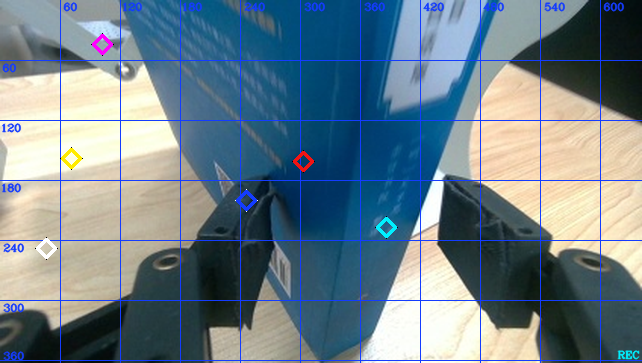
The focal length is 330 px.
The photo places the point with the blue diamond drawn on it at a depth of 8.0 centimetres.
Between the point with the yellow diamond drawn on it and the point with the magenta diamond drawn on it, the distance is 8.2 centimetres.
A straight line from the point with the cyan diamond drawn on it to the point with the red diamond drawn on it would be 2.6 centimetres long.
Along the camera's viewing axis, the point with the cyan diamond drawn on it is 7.9 centimetres out.
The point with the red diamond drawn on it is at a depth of 7.1 centimetres.
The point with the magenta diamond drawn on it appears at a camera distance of 17.7 centimetres.
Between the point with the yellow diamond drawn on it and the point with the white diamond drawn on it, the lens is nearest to the point with the white diamond drawn on it.
